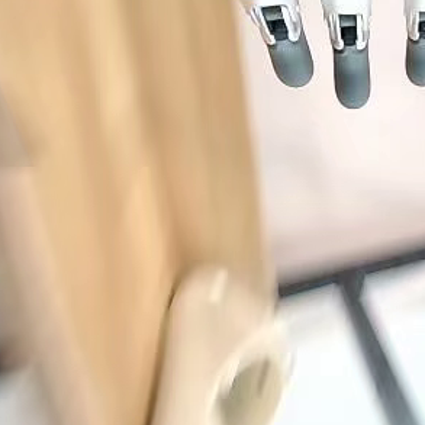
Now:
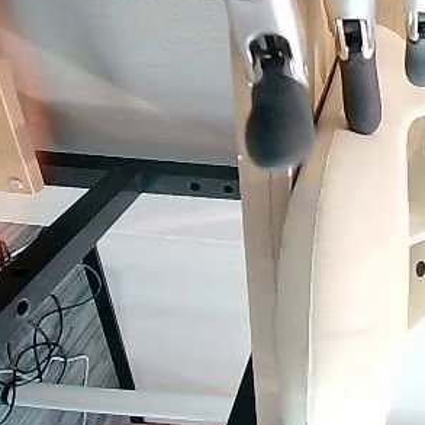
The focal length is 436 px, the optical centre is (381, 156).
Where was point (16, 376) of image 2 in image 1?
out of view
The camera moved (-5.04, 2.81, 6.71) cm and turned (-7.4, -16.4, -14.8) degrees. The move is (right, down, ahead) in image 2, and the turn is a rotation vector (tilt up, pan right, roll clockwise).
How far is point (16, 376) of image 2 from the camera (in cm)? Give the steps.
In image 1: out of view, so can't triangulate
Depth by eye ≈ 105.6 cm
